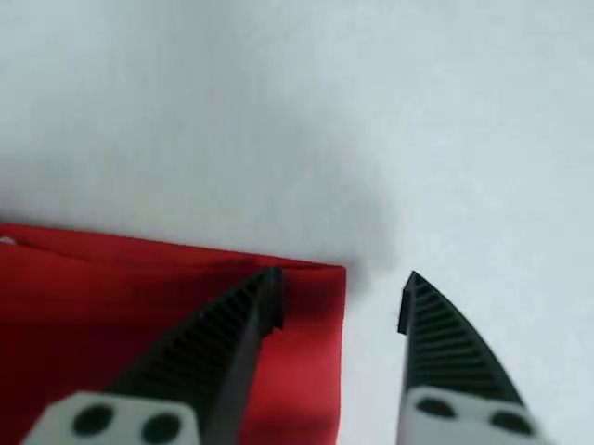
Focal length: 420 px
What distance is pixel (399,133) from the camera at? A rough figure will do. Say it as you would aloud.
One hundred fifty-five millimetres
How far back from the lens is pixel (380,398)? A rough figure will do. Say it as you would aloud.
One hundred forty-eight millimetres
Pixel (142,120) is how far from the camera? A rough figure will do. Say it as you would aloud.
One hundred thirty-nine millimetres
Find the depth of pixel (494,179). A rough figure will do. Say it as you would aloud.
One hundred sixty-two millimetres
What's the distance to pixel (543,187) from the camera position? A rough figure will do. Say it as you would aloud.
One hundred sixty-six millimetres
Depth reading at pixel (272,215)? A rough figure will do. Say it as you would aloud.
One hundred forty-five millimetres
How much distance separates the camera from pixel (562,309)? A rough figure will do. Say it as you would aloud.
One hundred sixty-four millimetres
